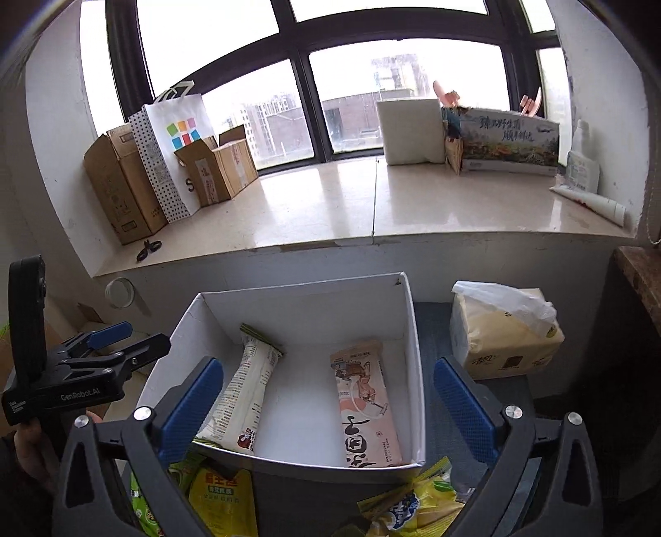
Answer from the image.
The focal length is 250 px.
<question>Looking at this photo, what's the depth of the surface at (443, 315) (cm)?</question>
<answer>I'd say 36.3 cm.</answer>
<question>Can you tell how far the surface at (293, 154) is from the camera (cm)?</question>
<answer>Its depth is about 82.9 cm.</answer>
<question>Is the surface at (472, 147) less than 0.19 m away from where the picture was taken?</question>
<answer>No</answer>
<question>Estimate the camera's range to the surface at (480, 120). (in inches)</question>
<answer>Around 15.9 in.</answer>
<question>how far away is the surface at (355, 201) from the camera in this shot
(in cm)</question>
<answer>The depth is 45.3 cm.</answer>
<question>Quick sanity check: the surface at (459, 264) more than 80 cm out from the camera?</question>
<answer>No</answer>
